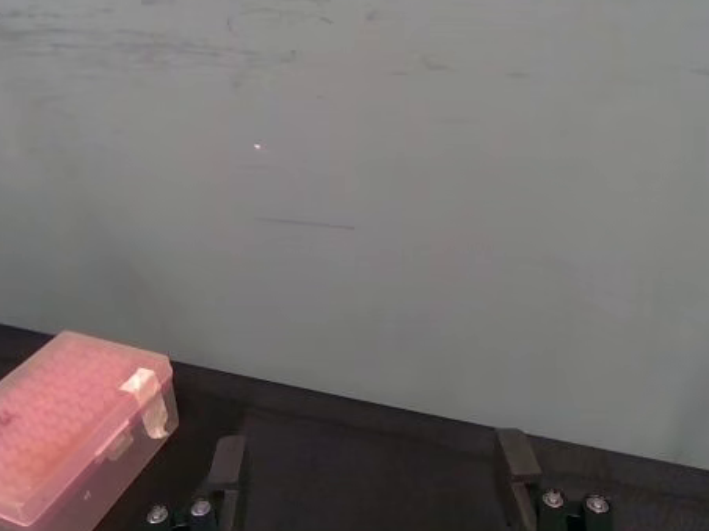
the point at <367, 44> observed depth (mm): 561
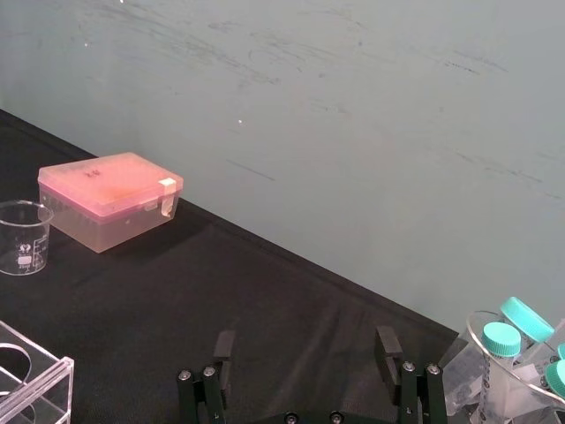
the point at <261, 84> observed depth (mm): 662
